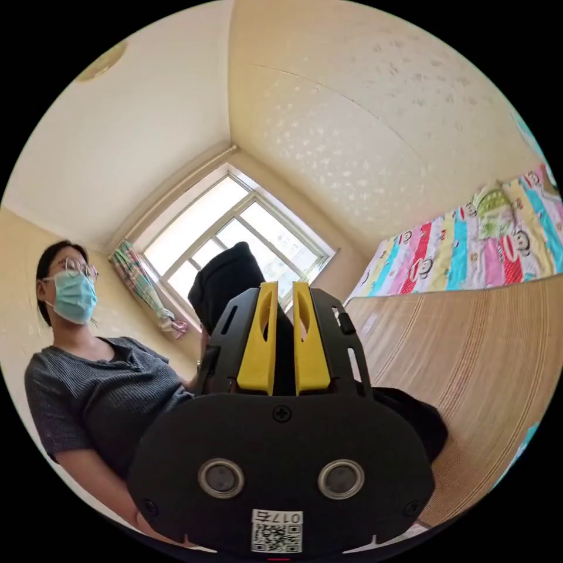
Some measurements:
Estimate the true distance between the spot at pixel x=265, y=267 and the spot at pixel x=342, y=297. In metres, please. ~1.163m.
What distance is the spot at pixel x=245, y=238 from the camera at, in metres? ~2.347m.
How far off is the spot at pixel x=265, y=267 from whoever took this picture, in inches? ~91.8in.
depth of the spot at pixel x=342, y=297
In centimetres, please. ~214.8cm.
